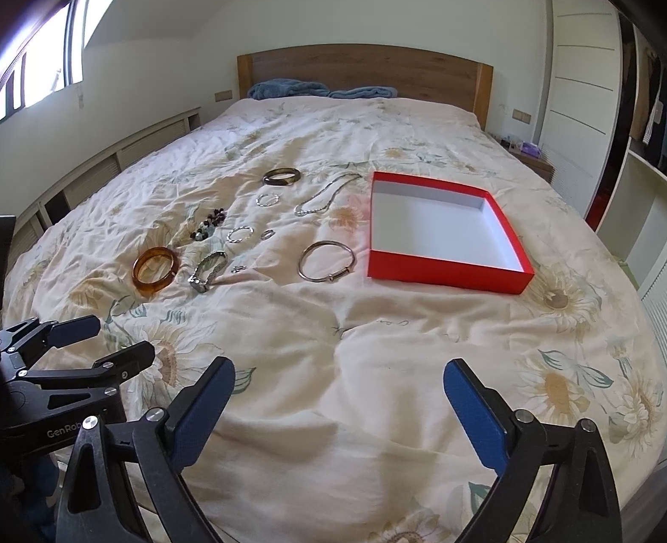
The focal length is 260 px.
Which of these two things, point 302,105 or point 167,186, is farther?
point 302,105

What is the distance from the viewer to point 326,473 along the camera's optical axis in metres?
0.14

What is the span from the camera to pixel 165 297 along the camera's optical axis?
276 mm

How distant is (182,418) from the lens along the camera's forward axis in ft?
0.21

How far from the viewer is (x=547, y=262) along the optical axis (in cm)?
30.5

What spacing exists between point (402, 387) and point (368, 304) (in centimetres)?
9.5

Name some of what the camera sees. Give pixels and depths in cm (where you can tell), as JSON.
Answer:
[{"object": "watch", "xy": [207, 270], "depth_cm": 31.0}, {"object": "empty red box", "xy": [448, 274], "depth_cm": 26.3}, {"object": "chain necklace", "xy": [327, 198]}, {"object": "dark bangle", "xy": [282, 176]}, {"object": "nightstand", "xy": [527, 159], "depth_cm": 128.5}, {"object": "amber bangle", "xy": [156, 269]}]

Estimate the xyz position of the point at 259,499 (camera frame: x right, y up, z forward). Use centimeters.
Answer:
(-5.3, -15.6, 12.5)

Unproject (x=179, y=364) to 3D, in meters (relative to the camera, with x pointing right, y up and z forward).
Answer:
(-0.132, -0.076, 0.186)

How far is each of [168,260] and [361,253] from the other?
273 mm

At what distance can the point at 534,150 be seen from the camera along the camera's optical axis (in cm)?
129.6

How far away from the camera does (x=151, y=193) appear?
0.47 metres

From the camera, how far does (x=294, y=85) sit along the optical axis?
4.334 ft

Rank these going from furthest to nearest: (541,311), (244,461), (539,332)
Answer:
(541,311)
(539,332)
(244,461)

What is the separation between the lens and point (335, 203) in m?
0.41

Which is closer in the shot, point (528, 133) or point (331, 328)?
point (331, 328)

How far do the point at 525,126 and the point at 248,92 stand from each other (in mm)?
2039

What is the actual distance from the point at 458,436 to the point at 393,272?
0.17 m
